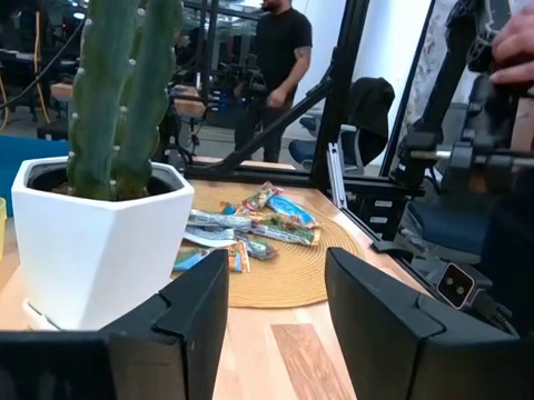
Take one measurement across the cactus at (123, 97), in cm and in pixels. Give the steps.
Real size ~ 6.7 cm
Endpoints: (73, 90), (166, 104)
Size in pixels = sqrt((166 - 73)**2 + (104 - 90)**2) = 94 px
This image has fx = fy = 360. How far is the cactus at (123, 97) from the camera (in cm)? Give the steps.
Depth = focal length * real size / size in pixels = 360 * 6.7 / 94 = 25.7 cm
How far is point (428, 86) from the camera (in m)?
2.830
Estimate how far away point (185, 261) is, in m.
0.452
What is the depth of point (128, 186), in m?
0.300
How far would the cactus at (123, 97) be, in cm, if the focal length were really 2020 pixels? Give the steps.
Depth = focal length * real size / size in pixels = 2020 * 6.7 / 94 = 144.0 cm
